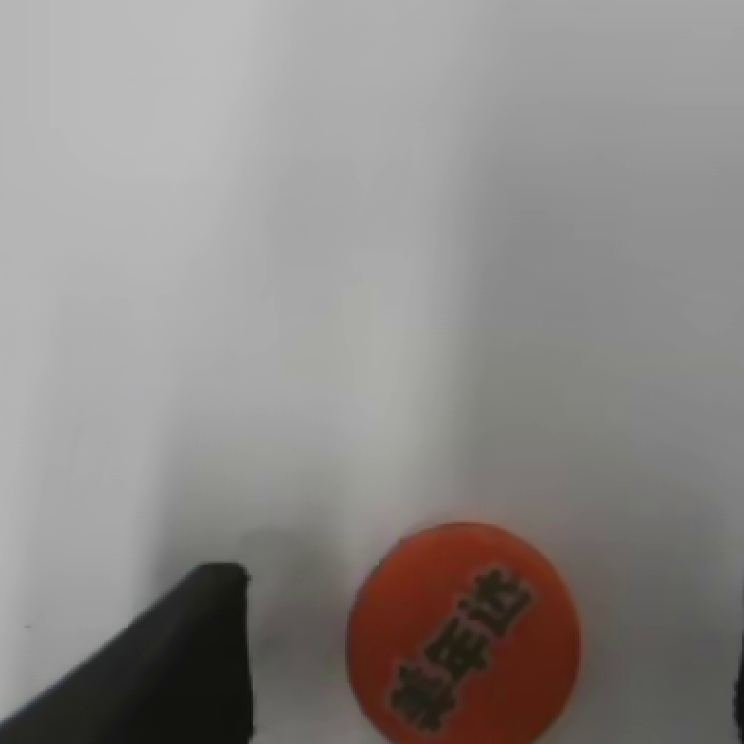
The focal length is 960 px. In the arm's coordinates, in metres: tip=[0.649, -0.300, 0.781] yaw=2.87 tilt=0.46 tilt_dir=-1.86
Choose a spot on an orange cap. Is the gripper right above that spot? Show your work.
Orange cap: at (462, 633)
Where the gripper would land: (499, 637)
Offset right in the image ≈ -0.005 m
Offset up in the image ≈ 0.002 m
Image right, in the arm's axes = (cos(yaw), sin(yaw)) = (cos(2.87), sin(2.87)) = (-0.963, 0.268)
Image up, in the arm's axes = (-sin(yaw), cos(yaw)) = (-0.268, -0.963)
Move = offset right × image right + offset up × image up = -0.005 × (-0.963, 0.268) + 0.002 × (-0.268, -0.963) = (0.004, -0.003) m
Target = tip + move = (0.649, -0.300) + (0.004, -0.003) = (0.653, -0.303) m
Length of the move = √(0.004² + (-0.003)²) = 0.005 m
Lined up (within 0.02 m)? 0.005 < 0.02, so yes
